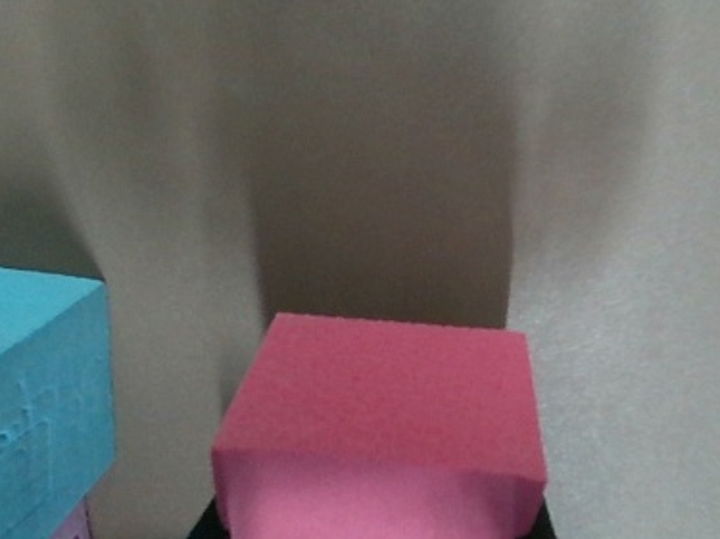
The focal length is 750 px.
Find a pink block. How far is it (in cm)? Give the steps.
Pixel: (379, 453)
Edge pixels: (221, 509), (538, 509)
Span in the image = 538 - 221 = 317 px
True span: about 5.5 cm
Distance from the camera = focal length * true span / span in the image = 750 * 5.5 / 317 = 13.0 cm
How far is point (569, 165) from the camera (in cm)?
18.5
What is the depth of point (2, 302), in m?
0.187
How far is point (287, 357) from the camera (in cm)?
15.2
